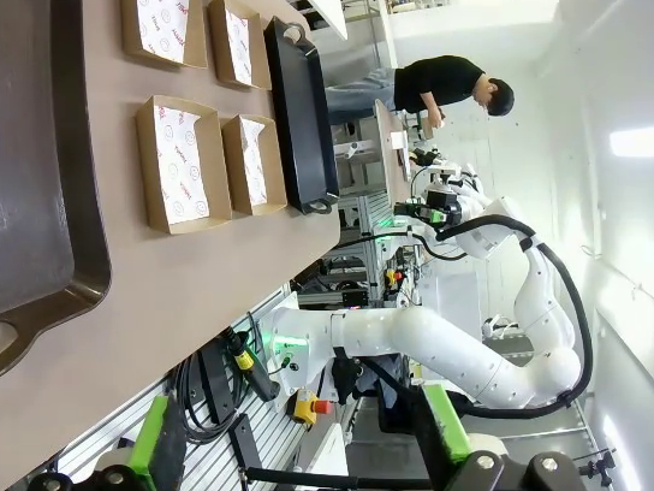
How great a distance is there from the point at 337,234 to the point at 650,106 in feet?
8.408

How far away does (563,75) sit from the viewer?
3.789 meters

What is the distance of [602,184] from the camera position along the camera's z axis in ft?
10.789

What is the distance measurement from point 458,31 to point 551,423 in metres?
4.038

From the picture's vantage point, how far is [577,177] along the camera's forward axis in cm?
397.9

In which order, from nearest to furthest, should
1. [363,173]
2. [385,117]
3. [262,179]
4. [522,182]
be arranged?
1. [262,179]
2. [385,117]
3. [363,173]
4. [522,182]

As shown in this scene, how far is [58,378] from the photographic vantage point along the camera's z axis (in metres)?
0.289

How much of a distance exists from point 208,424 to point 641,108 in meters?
3.166

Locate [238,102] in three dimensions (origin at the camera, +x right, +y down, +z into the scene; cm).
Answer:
(-13.5, -22.1, 64.0)

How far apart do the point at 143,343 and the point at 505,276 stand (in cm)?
413.7

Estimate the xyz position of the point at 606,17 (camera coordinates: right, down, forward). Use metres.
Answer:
(2.142, -1.741, 2.502)

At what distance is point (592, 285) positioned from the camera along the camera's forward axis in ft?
12.341

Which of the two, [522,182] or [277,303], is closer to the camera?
[277,303]

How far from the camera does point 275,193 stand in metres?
0.727

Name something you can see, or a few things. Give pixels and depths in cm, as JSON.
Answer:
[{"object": "desk", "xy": [165, 313], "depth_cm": 43.6}]

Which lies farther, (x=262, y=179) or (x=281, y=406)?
(x=281, y=406)

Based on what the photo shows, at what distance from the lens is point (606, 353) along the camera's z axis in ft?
10.851

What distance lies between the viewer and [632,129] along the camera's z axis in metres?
2.544
